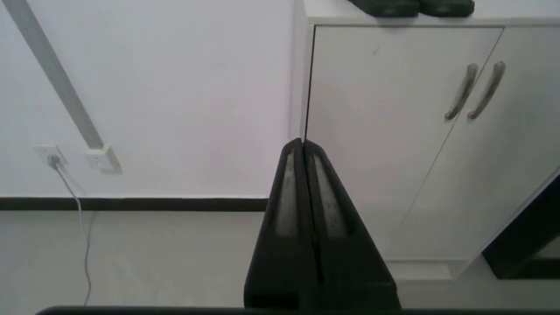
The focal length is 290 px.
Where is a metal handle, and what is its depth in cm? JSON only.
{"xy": [499, 71], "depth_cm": 37.8}
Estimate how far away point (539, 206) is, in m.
0.674
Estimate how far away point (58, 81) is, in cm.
65.3
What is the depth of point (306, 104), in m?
0.406
